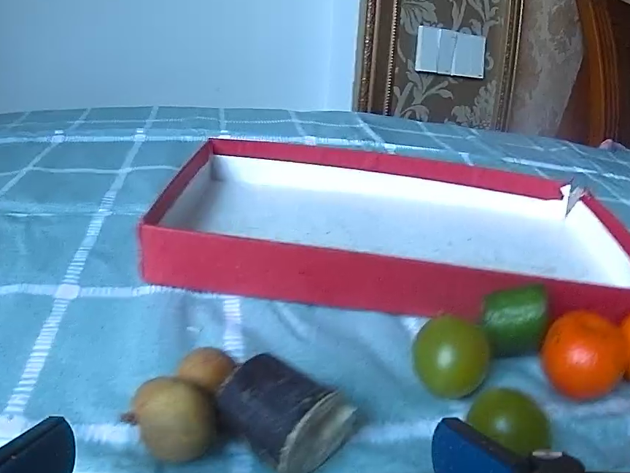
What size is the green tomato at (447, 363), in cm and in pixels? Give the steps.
True size ≈ 3.2 cm
Endpoints: (437, 396), (462, 319)
Size in the image = √((462 − 437)² + (396 − 319)²) = 81 px
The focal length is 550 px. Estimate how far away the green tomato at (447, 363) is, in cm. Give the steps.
Depth = focal length × true size ÷ size in the image = 550 × 3.2 ÷ 81 = 21.7 cm
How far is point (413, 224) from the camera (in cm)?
36.7
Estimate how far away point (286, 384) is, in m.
0.171
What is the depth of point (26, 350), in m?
0.226
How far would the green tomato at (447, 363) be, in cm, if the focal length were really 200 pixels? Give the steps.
Depth = focal length × true size ÷ size in the image = 200 × 3.2 ÷ 81 = 7.9 cm
